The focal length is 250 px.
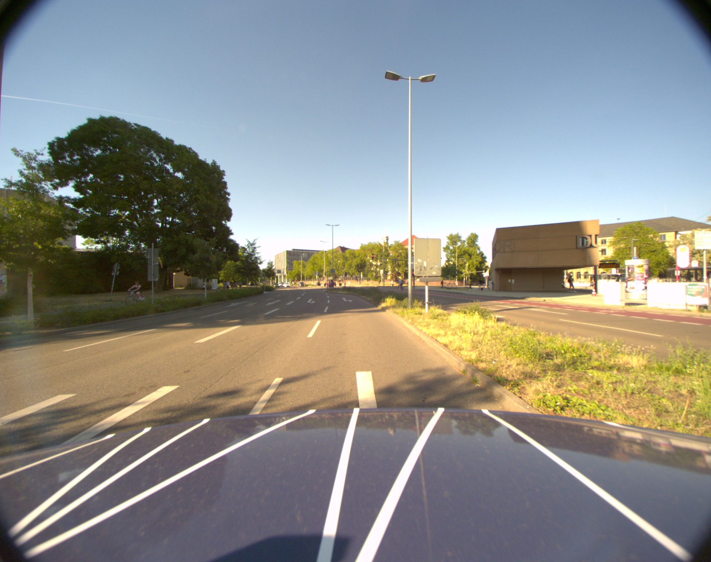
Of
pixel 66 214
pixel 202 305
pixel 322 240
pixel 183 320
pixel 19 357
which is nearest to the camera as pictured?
pixel 19 357

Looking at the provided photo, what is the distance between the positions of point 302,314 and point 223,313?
18.3 feet

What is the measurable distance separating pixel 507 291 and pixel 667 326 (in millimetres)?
23355

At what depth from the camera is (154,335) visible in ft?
28.9

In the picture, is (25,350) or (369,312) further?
(369,312)

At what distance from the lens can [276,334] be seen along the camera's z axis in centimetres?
825

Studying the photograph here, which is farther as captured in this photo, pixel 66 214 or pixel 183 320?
pixel 183 320

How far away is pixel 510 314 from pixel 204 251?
70.5 feet

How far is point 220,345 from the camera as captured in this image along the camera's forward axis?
706cm

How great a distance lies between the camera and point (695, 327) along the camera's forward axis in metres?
8.49

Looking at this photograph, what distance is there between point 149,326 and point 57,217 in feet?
16.0

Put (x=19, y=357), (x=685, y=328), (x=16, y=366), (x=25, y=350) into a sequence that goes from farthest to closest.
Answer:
(x=685, y=328) > (x=25, y=350) > (x=19, y=357) > (x=16, y=366)

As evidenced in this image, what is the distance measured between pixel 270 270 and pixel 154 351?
149 ft

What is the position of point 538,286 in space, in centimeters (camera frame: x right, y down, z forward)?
(2214, 30, 3047)

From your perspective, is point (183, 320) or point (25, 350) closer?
point (25, 350)

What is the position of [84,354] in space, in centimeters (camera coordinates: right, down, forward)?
(-708, 183, 649)

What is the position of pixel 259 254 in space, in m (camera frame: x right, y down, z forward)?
(-12.52, -3.73, 32.01)

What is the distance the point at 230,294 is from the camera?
24576mm

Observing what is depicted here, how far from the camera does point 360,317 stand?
37.7ft

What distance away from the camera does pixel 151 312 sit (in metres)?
13.5

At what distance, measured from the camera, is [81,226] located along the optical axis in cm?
1015

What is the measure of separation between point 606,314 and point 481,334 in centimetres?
877

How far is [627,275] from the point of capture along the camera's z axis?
17.8m
